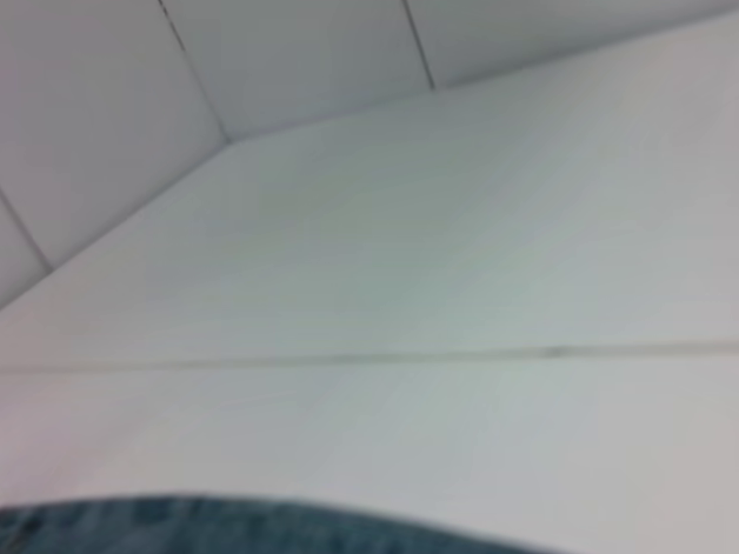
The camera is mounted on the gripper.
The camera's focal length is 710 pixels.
(1) Find the real distance, not the image one, between the spot at pixel <577, 29> and the spot at pixel <11, 186>. Use m. Answer in a sentence.
Solution: The spot at pixel <11, 186> lies at a distance from the spot at pixel <577, 29> of about 0.691 m.
(2) What's the range from the camera to the spot at pixel <137, 360> (m)? Answer in a sentence.
Solution: In this image, the depth of the spot at pixel <137, 360> is roughly 0.587 m.
(3) Which is the more distant of the spot at pixel <517, 309> and the spot at pixel <577, 29>? Answer in a sentence.
Solution: Between the spot at pixel <517, 309> and the spot at pixel <577, 29>, the more distant from the lens is the spot at pixel <577, 29>.
